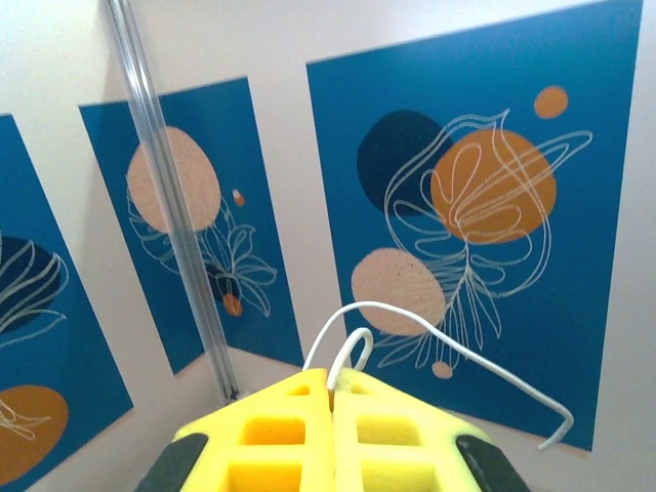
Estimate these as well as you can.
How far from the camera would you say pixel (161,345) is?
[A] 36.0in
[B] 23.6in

A

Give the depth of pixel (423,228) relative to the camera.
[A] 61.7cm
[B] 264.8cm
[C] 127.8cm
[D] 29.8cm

A

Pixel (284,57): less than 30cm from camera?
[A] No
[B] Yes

A

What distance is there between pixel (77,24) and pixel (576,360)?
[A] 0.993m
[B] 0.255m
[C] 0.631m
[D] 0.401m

A

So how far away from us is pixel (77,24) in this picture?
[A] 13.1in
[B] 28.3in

B

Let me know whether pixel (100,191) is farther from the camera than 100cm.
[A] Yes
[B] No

B

